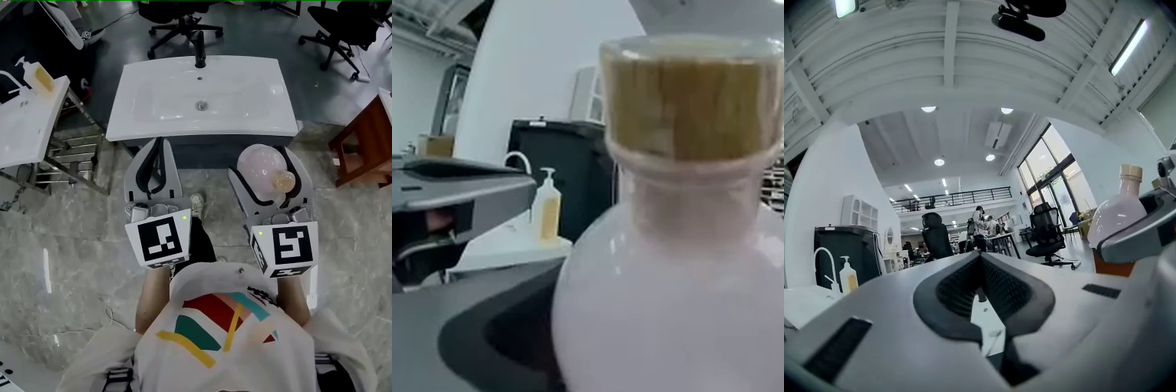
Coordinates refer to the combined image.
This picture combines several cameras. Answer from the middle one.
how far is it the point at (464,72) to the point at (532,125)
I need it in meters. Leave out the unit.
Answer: 2.12
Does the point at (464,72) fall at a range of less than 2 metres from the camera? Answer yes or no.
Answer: no
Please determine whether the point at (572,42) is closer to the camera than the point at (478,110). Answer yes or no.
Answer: no
